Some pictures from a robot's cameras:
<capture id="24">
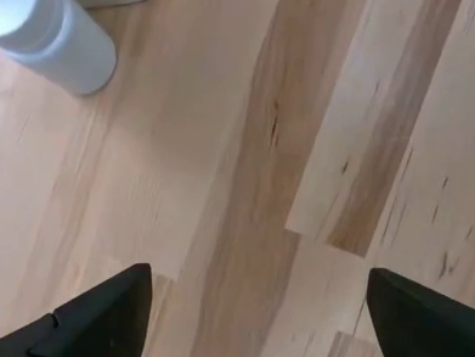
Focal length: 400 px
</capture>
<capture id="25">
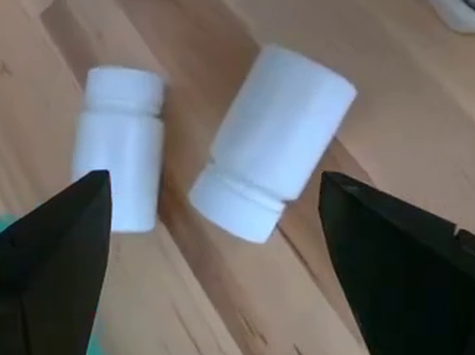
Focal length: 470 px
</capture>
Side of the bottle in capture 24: left.
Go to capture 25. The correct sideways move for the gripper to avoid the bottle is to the right.
